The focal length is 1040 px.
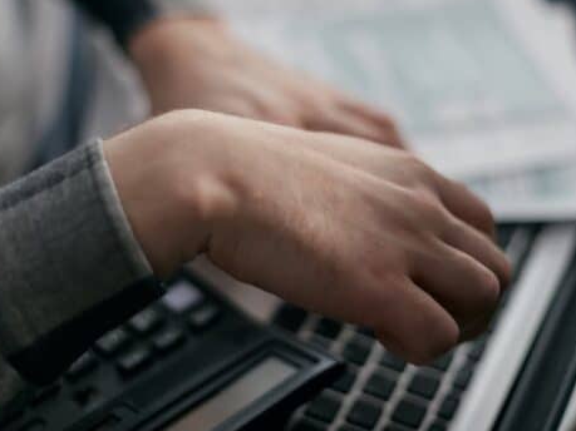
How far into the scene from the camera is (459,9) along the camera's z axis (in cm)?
81

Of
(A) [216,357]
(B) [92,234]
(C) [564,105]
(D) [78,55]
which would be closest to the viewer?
(B) [92,234]

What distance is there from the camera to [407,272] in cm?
45

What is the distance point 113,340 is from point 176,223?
0.11 m

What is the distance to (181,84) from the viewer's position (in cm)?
63

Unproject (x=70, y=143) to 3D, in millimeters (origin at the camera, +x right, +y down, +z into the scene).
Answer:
(-182, -61, 878)

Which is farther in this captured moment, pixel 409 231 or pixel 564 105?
pixel 564 105

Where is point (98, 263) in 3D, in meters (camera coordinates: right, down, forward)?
(-0.07, 0.02, 0.41)

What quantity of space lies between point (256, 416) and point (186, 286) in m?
0.11

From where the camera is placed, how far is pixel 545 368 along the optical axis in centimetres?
52

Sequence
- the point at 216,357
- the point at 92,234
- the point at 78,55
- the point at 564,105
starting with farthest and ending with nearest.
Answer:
the point at 78,55
the point at 564,105
the point at 216,357
the point at 92,234

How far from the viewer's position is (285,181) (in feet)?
1.46

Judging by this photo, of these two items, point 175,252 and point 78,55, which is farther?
point 78,55

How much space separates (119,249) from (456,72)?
410 mm

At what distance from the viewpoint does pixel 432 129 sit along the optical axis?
71cm

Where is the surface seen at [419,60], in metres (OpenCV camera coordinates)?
(0.10, -0.11, 0.77)

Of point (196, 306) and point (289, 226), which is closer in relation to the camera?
point (289, 226)

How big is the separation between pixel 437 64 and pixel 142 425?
0.40 metres

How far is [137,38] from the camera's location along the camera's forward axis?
0.71 metres

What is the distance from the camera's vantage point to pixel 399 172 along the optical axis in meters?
0.48

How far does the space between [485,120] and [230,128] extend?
0.31 metres

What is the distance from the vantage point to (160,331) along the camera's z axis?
52cm

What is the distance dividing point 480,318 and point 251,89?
0.70ft
